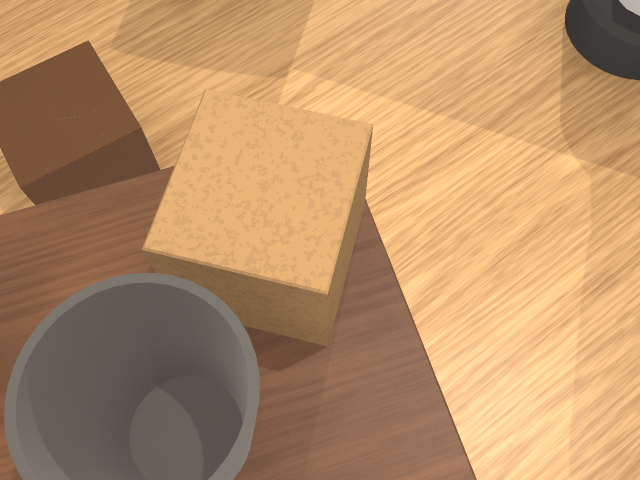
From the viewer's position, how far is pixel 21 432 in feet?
0.596

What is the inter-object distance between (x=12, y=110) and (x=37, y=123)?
0.015 meters

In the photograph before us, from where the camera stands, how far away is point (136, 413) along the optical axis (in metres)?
0.255

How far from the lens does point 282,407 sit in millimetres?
260

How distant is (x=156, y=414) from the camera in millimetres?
255

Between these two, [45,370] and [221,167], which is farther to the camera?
[221,167]

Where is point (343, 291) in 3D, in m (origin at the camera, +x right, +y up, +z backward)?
(0.010, -0.021, -0.278)

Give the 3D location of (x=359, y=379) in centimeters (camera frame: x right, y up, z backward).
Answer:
(1.5, -5.4, -26.3)

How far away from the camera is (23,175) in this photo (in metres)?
0.310

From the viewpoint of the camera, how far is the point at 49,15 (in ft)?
1.392

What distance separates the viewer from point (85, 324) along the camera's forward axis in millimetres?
203

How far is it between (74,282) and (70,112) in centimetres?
9.0

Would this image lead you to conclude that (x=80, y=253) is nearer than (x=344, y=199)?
No

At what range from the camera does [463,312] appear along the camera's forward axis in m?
0.344

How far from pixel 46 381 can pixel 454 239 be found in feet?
0.737

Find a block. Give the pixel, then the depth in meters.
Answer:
[69, 128], 0.319 meters

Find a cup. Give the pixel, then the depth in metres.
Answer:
[134, 386], 0.247 metres

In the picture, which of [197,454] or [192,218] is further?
[197,454]

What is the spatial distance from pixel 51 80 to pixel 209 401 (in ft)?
0.589
